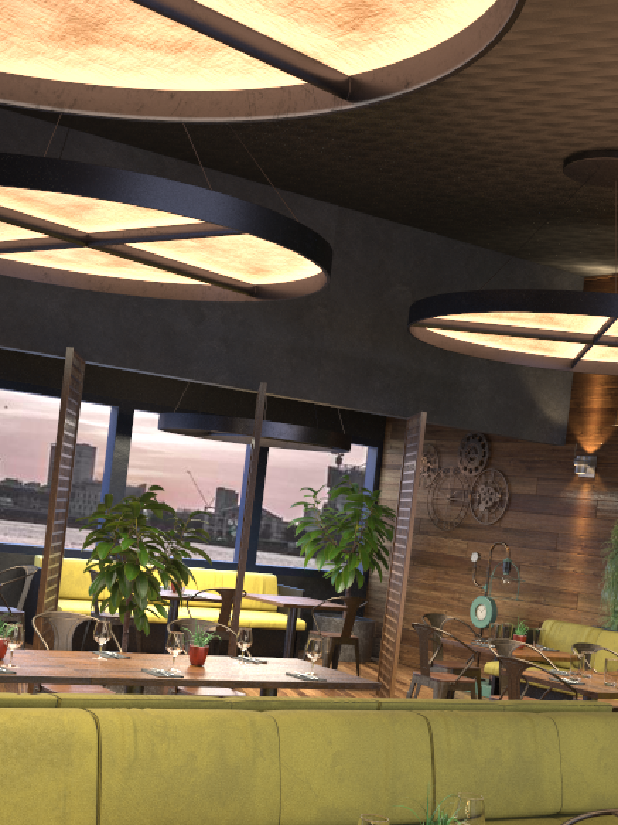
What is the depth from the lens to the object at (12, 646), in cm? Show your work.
Edge pixels: (16, 622), (12, 667)
True size across the view ≈ 22.2 cm
Size in the image = √((16 - 12)² + (667 - 622)²) = 45 px
Focal length ≈ 1250 px
Distance = focal length × true size / size in the image = 1250 × 22.2 / 45 = 616.7 cm
